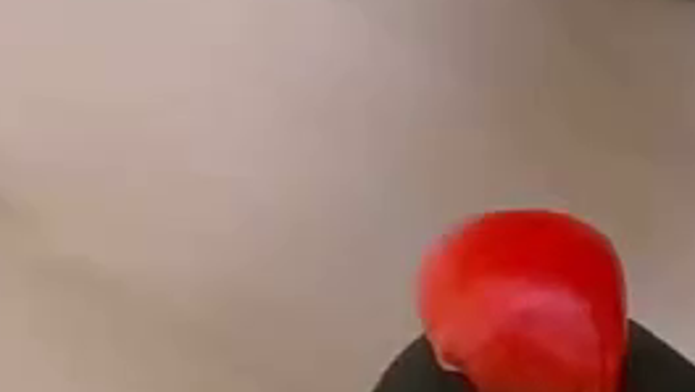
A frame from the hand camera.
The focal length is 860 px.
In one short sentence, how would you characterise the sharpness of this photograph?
The photograph is blurry and lacks fine detail.
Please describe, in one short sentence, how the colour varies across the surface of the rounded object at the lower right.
It is bright red with a paler, pinkish patch towards its lower part.
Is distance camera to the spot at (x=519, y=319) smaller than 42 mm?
nope
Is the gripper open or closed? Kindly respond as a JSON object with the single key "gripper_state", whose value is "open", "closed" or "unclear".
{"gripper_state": "unclear"}
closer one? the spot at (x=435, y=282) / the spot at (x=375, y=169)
the spot at (x=435, y=282)
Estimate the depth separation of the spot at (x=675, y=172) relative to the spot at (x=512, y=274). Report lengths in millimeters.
52 mm
